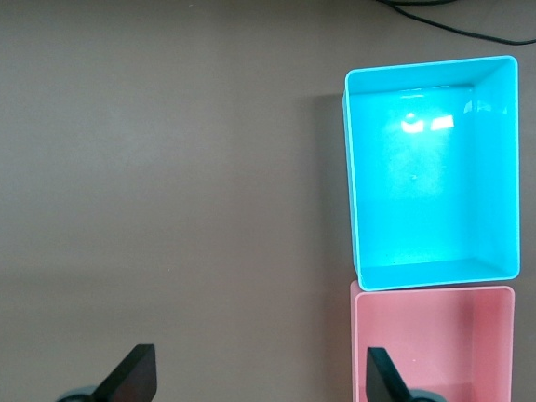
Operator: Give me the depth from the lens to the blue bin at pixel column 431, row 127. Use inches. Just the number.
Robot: 23.7
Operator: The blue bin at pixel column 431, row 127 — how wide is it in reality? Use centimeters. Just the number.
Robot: 24.4
